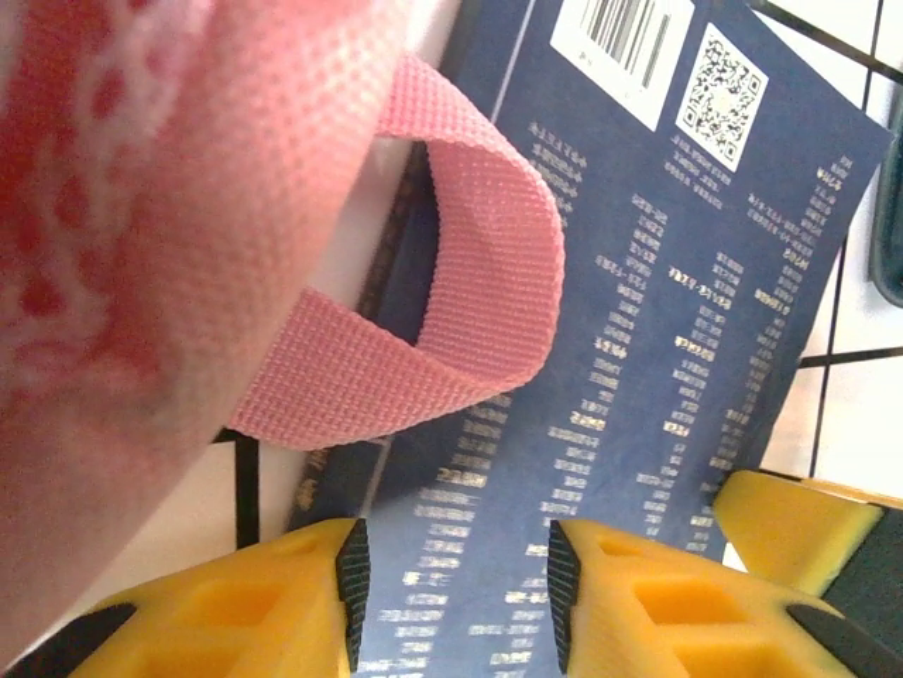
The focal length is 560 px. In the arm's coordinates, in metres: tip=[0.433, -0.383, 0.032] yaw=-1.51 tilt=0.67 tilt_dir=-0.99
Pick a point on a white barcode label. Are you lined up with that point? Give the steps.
White barcode label: at (621, 34)
Going straight down, the gripper lands at: (415, 515)
Error right in the picture ≈ 0.046 m
Error up in the picture ≈ 0.093 m
Picture right, in the arm's axes = (cos(yaw), sin(yaw)) = (cos(-1.51), sin(-1.51)) = (0.061, -0.998)
Picture up, in the arm's axes = (-sin(yaw), cos(yaw)) = (0.998, 0.061)
Move = error right × picture right + error up × picture up = 0.046 × (0.061, -0.998) + 0.093 × (0.998, 0.061) = (0.096, -0.040) m
New position = tip + move = (0.433, -0.383) + (0.096, -0.040) = (0.529, -0.423) m
Distance to move = √(0.096² + (-0.040)²) = 0.104 m
Lined up (within 0.02 m)? 0.104 ≥ 0.02, so no
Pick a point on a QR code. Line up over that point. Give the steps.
QR code: at (727, 92)
Going straight down, the gripper lands at: (415, 515)
Error right in the picture ≈ 0.080 m
Error up in the picture ≈ 0.087 m
Picture right, in the arm's axes = (cos(yaw), sin(yaw)) = (cos(-1.51), sin(-1.51)) = (0.061, -0.998)
Picture up, in the arm's axes = (-sin(yaw), cos(yaw)) = (0.998, 0.061)
Move = error right × picture right + error up × picture up = 0.080 × (0.061, -0.998) + 0.087 × (0.998, 0.061) = (0.092, -0.075) m
New position = tip + move = (0.433, -0.383) + (0.092, -0.075) = (0.525, -0.458) m
Distance to move = √(0.092² + (-0.075)²) = 0.119 m
Lined up to begin with (within 0.02 m)? 0.119 ≥ 0.02, so no
